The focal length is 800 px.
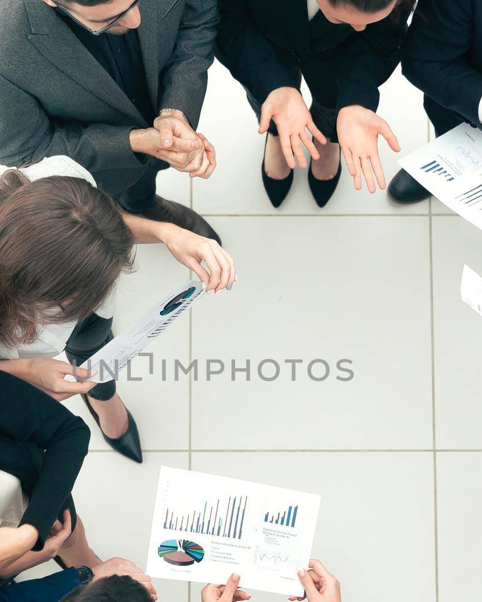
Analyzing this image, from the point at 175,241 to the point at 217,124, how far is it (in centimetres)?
97

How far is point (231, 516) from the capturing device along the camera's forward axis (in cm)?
204

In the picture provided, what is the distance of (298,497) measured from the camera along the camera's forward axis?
6.79ft

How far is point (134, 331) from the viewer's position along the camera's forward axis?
1962mm

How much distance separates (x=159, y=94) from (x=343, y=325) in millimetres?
1009

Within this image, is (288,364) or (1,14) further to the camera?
(288,364)

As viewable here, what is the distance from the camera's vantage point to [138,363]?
266cm

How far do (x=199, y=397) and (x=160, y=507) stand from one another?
2.08 ft

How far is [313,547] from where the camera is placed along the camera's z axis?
2.51 m

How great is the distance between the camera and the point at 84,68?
6.07ft

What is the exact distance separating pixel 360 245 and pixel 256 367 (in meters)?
0.55

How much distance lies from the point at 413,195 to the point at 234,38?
876mm

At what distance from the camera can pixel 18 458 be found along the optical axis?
174 centimetres

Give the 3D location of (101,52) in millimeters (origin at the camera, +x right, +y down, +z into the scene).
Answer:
(-324, -575, 1894)

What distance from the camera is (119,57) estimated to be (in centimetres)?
194

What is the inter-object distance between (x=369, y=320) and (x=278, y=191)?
531 millimetres

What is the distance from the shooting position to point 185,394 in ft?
8.63

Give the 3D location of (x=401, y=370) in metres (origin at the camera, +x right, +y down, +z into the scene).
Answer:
(0.53, 0.23, 2.65)

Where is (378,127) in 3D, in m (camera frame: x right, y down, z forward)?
(0.36, -0.45, 2.15)

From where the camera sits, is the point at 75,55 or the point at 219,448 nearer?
the point at 75,55

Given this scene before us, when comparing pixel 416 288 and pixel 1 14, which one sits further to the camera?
pixel 416 288
